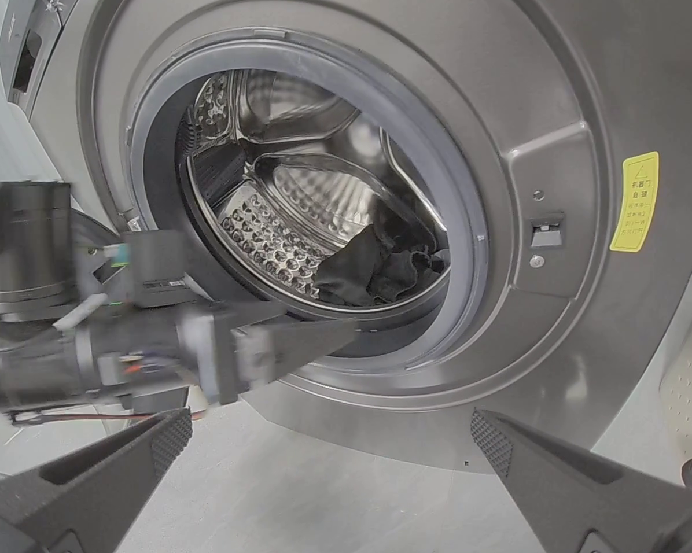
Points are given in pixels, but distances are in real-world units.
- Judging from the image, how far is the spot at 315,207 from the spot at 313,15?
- approximately 436 millimeters
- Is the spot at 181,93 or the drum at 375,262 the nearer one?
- the spot at 181,93
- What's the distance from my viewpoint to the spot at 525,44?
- approximately 93 millimeters
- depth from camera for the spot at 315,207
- approximately 549 millimeters
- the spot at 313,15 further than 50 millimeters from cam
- yes
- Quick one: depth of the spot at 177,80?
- approximately 154 millimeters
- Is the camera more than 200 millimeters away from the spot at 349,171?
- yes
